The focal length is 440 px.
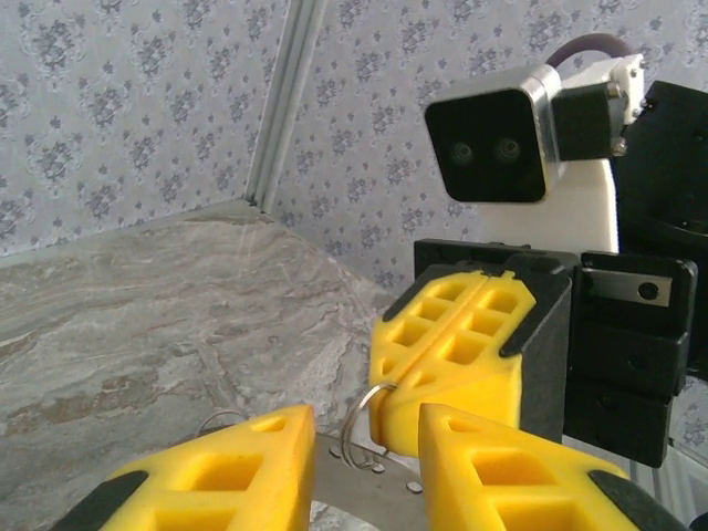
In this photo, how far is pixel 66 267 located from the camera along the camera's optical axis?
510 millimetres

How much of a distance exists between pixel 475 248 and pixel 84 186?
0.562 metres

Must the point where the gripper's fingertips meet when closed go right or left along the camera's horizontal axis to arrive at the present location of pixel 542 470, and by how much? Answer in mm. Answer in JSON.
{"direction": "right", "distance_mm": 27}

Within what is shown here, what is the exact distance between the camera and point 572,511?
0.057m

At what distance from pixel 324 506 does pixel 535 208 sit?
0.328 metres

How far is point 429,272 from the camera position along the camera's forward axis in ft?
0.529

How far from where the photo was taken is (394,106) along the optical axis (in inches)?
27.46

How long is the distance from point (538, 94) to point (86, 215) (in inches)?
24.09

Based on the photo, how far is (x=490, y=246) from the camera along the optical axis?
0.171 metres

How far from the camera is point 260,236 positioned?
72.0 centimetres

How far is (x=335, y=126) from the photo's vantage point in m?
0.758

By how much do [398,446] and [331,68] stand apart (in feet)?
2.378

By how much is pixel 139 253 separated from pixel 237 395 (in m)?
0.260

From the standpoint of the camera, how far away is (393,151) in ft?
2.366

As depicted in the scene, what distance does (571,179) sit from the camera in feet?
0.497

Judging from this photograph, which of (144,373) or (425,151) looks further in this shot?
(425,151)

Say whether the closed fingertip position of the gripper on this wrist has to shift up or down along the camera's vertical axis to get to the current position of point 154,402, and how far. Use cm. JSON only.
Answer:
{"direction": "down", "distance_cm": 9.2}

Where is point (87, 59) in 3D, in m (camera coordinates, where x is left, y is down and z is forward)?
(0.305, -0.232, 0.482)

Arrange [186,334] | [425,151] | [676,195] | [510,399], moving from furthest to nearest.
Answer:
[425,151], [186,334], [676,195], [510,399]

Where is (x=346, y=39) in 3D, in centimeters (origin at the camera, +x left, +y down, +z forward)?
(2.0, -36.8, 70.1)

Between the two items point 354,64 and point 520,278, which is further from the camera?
point 354,64

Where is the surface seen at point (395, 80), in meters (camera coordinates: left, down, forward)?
(-0.057, -0.294, 0.685)

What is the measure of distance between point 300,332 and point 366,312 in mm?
122

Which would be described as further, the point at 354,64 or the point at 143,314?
the point at 354,64

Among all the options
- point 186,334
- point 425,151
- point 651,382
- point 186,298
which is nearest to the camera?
point 651,382

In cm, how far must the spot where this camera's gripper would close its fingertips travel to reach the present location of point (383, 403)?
2.2

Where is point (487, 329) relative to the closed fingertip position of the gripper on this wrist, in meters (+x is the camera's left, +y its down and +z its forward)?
(-0.037, -0.016, 0.037)
